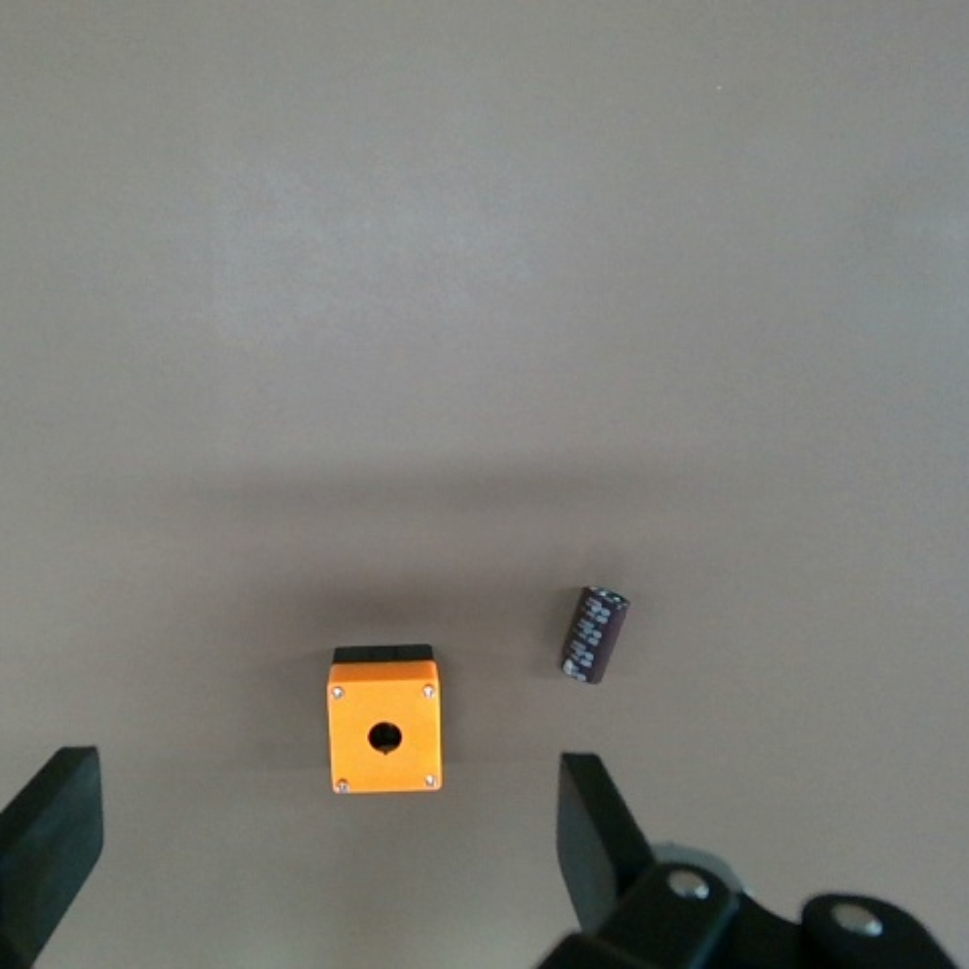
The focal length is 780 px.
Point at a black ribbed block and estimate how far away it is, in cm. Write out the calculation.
Position in the image: (594, 632)
Edge pixels: (576, 680), (608, 590)
Apparent span = sqrt((608 - 576)^2 + (680 - 590)^2) = 96 px
True span: about 6.7 cm
Distance from the camera = focal length * true span / apparent span = 780 * 6.7 / 96 = 54.4 cm
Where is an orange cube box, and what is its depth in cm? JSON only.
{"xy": [384, 721], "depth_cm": 50.4}
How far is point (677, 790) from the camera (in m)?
0.579
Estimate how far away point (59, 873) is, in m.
0.133
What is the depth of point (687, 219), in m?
0.507
